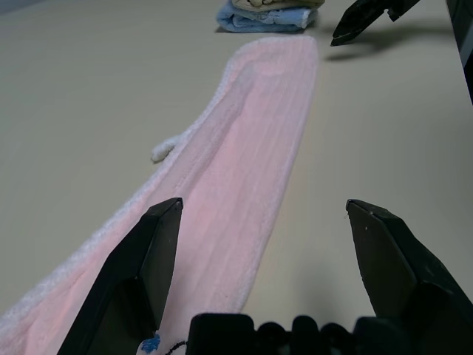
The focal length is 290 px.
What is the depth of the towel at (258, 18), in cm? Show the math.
True size ≈ 15.8 cm
Opposite edges: (217, 14), (309, 23)
Size in pixels = √((309 - 217)² + (23 - 14)²) = 92 px
Distance = focal length × true size / size in pixels = 290 × 15.8 / 92 = 49.8 cm
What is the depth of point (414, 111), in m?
0.28
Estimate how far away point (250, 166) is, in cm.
23.8
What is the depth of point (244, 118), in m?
0.29
